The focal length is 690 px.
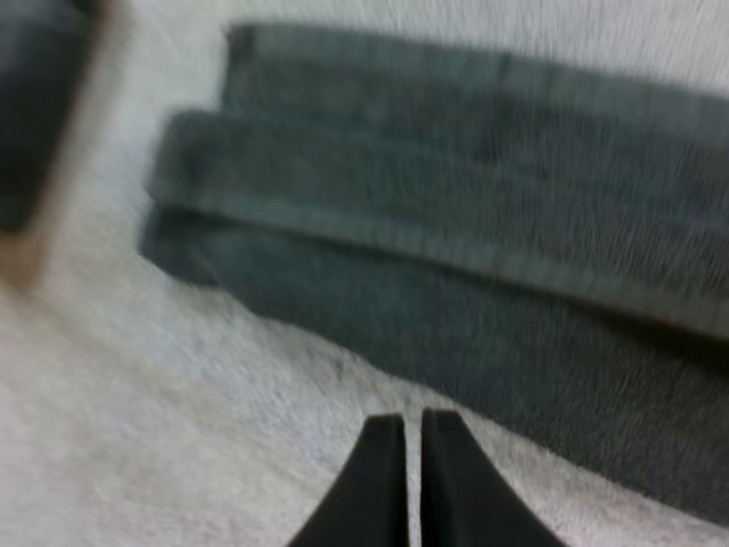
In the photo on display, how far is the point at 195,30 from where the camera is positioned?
1.172 ft

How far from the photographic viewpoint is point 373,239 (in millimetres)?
303

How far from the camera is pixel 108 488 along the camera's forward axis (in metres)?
0.352

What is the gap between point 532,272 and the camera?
27.4 cm

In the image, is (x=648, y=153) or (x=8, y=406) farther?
(x=8, y=406)

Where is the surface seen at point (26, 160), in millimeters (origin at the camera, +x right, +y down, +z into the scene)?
(-190, -68, 384)

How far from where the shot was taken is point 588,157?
0.270 m

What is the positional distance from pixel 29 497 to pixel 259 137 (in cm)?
22.9

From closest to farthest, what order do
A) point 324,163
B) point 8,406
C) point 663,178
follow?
1. point 663,178
2. point 324,163
3. point 8,406

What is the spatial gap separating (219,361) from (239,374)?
0.013 meters

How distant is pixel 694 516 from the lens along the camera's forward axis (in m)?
0.244

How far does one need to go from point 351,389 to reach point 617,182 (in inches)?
5.42

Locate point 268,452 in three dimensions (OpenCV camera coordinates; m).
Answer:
(-0.048, 0.077, 0.317)

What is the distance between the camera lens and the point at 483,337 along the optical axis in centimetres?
27.9

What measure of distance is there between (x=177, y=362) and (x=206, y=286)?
0.041 m

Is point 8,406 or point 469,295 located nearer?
point 469,295

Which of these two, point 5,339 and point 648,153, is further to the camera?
point 5,339

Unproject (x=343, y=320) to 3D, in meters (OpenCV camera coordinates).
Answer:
(-0.013, 0.016, 0.305)

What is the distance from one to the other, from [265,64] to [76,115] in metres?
0.121

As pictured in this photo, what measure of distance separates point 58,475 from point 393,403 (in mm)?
194

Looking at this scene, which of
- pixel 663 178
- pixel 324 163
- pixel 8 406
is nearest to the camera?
pixel 663 178

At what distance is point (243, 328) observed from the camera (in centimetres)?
32.7

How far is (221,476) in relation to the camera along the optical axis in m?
0.326
